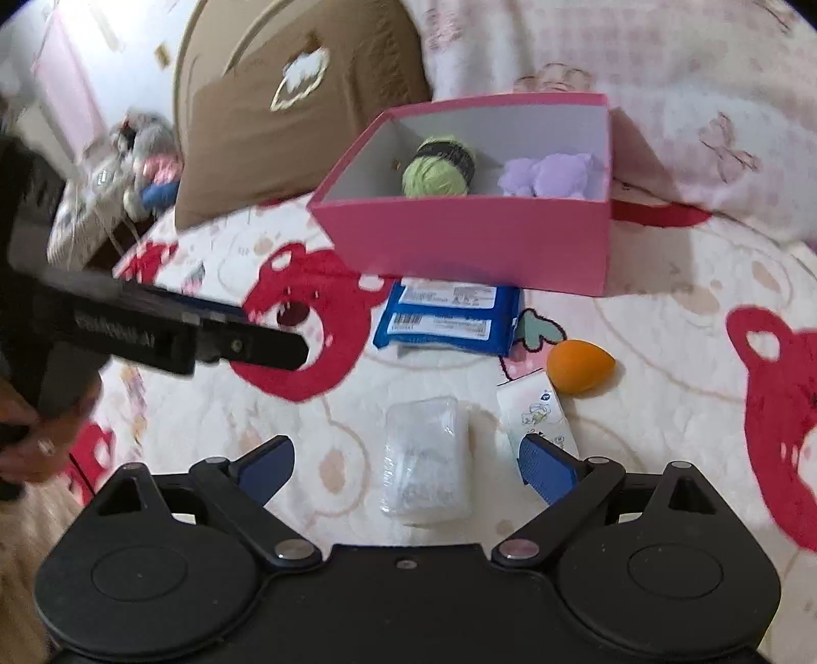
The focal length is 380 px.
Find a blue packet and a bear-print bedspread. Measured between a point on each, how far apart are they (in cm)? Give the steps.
Blue packet: at (449, 314), depth ≈ 33.1 cm
Bear-print bedspread: at (704, 316), depth ≈ 25.0 cm
Gap in the image plane ≈ 21.7 cm
Depth gap = 33.1 - 25.0 = 8.1 cm
Straight-line distance = √(gap in the image plane² + depth gap²) = √(21.7² + 8.1²) = 23.2 cm
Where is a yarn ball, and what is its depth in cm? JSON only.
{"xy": [429, 176], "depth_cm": 38.1}
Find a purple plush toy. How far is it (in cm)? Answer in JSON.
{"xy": [557, 176], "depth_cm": 35.2}
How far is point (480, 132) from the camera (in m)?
0.41
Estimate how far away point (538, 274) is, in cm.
31.5
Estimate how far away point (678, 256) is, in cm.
28.8
